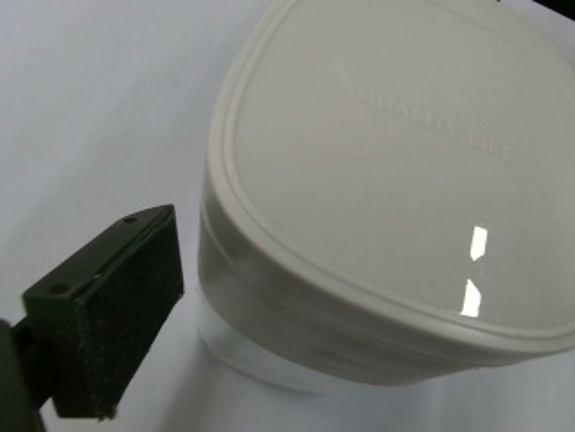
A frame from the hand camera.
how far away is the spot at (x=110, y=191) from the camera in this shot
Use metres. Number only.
0.174

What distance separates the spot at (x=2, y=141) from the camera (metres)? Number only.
0.175

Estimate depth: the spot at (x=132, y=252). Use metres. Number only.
0.078

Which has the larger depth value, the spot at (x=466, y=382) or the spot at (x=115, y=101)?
spot at (x=115, y=101)

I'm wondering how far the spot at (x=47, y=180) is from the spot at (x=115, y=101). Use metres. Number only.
0.050

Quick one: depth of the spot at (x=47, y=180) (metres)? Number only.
0.171

